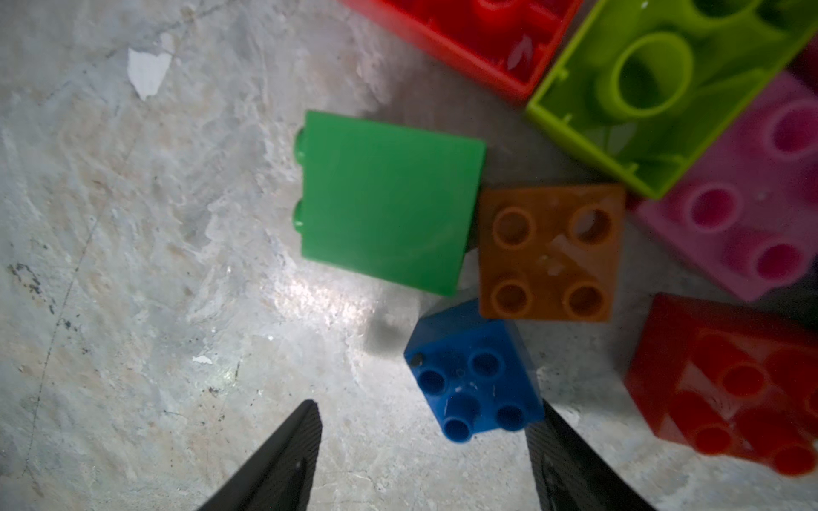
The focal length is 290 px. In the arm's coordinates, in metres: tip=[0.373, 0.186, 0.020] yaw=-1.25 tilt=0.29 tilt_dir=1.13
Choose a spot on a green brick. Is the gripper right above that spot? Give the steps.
Green brick: at (381, 217)
Going straight down, the gripper lands at: (427, 381)
Error right in the picture ≈ -0.005 m
Error up in the picture ≈ 0.065 m
Picture right, in the arm's axes = (cos(yaw), sin(yaw)) = (cos(-1.25), sin(-1.25)) = (0.315, -0.949)
Picture up, in the arm's axes = (-sin(yaw), cos(yaw)) = (0.949, 0.315)
Move = error right · picture right + error up · picture up = -0.005 · (0.315, -0.949) + 0.065 · (0.949, 0.315) = (0.060, 0.025) m
Target = tip + move = (0.373, 0.186) + (0.060, 0.025) = (0.433, 0.211) m
Distance to move = √(0.060² + 0.025²) = 0.065 m
Lined up (within 0.02 m)? 0.065 ≥ 0.02, so no
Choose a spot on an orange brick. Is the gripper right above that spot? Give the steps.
Orange brick: at (549, 231)
Going straight down, the gripper lands at: (427, 381)
Error right in the picture ≈ 0.032 m
Error up in the picture ≈ 0.061 m
Picture right, in the arm's axes = (cos(yaw), sin(yaw)) = (cos(-1.25), sin(-1.25)) = (0.315, -0.949)
Picture up, in the arm's axes = (-sin(yaw), cos(yaw)) = (0.949, 0.315)
Move = error right · picture right + error up · picture up = 0.032 · (0.315, -0.949) + 0.061 · (0.949, 0.315) = (0.068, -0.011) m
Target = tip + move = (0.373, 0.186) + (0.068, -0.011) = (0.441, 0.175) m
Distance to move = √(0.068² + (-0.011)²) = 0.069 m
Lined up (within 0.02 m)? 0.069 ≥ 0.02, so no
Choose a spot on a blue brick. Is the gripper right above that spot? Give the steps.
Blue brick: at (467, 357)
Going straight down, the gripper lands at: (427, 381)
Error right in the picture ≈ 0.015 m
Error up in the picture ≈ 0.028 m
Picture right, in the arm's axes = (cos(yaw), sin(yaw)) = (cos(-1.25), sin(-1.25)) = (0.315, -0.949)
Picture up, in the arm's axes = (-sin(yaw), cos(yaw)) = (0.949, 0.315)
Move = error right · picture right + error up · picture up = 0.015 · (0.315, -0.949) + 0.028 · (0.949, 0.315) = (0.031, -0.005) m
Target = tip + move = (0.373, 0.186) + (0.031, -0.005) = (0.404, 0.181) m
Distance to move = √(0.031² + (-0.005)²) = 0.031 m
Lined up (within 0.02 m)? 0.031 ≥ 0.02, so no
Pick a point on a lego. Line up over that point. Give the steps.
Lego: at (722, 373)
Going straight down, the gripper lands at: (427, 381)
Error right in the picture ≈ 0.073 m
Error up in the picture ≈ 0.032 m
Picture right, in the arm's axes = (cos(yaw), sin(yaw)) = (cos(-1.25), sin(-1.25)) = (0.315, -0.949)
Picture up, in the arm's axes = (-sin(yaw), cos(yaw)) = (0.949, 0.315)
Move = error right · picture right + error up · picture up = 0.073 · (0.315, -0.949) + 0.032 · (0.949, 0.315) = (0.053, -0.059) m
Target = tip + move = (0.373, 0.186) + (0.053, -0.059) = (0.426, 0.127) m
Distance to move = √(0.053² + (-0.059)²) = 0.079 m
Lined up to begin with (within 0.02 m)? 0.079 ≥ 0.02, so no
